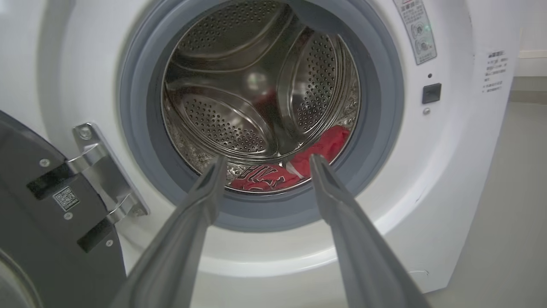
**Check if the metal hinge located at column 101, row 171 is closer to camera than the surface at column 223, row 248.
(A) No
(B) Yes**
B

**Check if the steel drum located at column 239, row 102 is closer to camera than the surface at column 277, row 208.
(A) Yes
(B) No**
B

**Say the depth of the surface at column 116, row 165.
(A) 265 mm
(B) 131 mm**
A

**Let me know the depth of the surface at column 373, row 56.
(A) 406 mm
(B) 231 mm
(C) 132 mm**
B

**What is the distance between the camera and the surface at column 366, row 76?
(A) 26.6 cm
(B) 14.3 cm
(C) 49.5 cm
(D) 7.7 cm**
A

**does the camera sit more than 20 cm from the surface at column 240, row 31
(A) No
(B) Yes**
B

